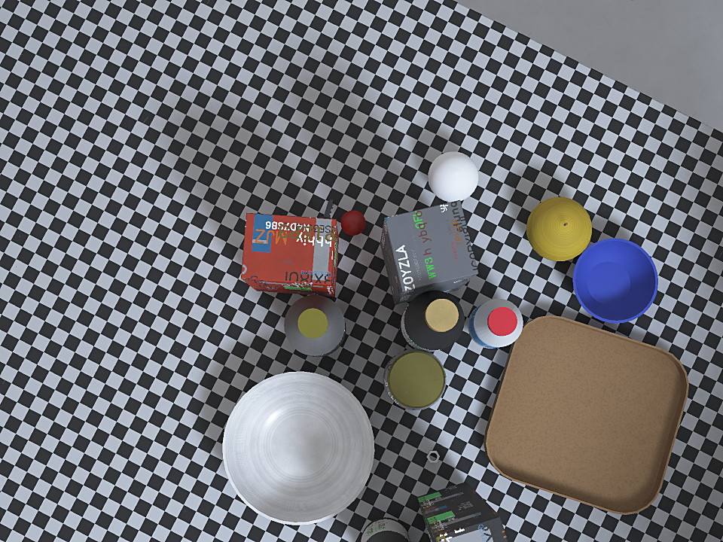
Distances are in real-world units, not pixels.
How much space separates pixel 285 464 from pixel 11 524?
311mm

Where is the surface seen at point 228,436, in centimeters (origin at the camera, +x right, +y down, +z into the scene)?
(-14.3, 17.9, 113.3)

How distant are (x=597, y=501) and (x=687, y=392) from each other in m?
0.157

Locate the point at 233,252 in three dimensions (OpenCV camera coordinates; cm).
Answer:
(-14.7, -2.1, 120.0)

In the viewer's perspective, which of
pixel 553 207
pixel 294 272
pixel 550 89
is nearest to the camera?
pixel 294 272

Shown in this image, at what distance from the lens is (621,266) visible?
3.923ft

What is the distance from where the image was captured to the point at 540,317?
117.2 cm

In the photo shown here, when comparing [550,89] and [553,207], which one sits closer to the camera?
[553,207]

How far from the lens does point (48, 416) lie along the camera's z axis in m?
1.181

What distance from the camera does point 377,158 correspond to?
121.1cm

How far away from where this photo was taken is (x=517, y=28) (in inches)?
82.87

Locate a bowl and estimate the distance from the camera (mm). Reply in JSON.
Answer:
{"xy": [298, 448], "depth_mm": 1175}

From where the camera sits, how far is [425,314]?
3.193ft

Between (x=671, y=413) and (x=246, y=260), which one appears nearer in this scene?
(x=246, y=260)

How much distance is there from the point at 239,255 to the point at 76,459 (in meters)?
0.292

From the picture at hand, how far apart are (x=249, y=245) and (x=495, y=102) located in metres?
0.363

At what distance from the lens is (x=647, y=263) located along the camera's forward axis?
3.845ft

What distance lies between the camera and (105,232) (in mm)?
1202
